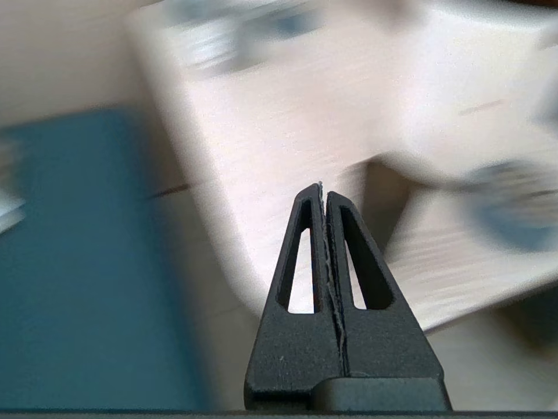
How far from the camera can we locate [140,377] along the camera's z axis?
2.337 feet

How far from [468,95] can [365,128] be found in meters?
0.25

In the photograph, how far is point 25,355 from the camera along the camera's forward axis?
2.468 ft

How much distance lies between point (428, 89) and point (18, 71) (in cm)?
133.2

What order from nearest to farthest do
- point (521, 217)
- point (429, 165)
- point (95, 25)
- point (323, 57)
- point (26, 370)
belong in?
1. point (521, 217)
2. point (429, 165)
3. point (26, 370)
4. point (323, 57)
5. point (95, 25)

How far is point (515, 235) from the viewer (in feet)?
1.54

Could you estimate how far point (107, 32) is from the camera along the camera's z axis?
1.29 m

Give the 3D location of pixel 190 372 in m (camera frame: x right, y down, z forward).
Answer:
(-0.170, 0.313, 0.728)

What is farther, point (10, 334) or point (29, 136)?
point (29, 136)

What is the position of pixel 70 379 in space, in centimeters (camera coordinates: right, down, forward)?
(-39.4, 32.2, 71.5)

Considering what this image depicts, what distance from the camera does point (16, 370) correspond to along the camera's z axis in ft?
2.39

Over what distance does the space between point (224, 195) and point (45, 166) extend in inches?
35.52

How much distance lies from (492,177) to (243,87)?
0.54m

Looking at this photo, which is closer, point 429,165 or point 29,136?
point 429,165

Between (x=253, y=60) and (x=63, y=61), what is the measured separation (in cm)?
79.2

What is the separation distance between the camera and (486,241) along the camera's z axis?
19.39 inches

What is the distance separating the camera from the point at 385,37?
3.435 ft

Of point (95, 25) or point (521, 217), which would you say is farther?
point (95, 25)

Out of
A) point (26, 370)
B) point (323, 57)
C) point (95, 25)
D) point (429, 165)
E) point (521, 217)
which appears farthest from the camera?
point (95, 25)

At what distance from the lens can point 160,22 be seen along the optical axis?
1134 millimetres

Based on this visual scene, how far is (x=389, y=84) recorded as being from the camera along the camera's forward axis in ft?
2.75

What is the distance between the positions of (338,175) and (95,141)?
1008 mm

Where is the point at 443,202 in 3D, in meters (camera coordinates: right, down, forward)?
(0.241, -0.011, 0.550)
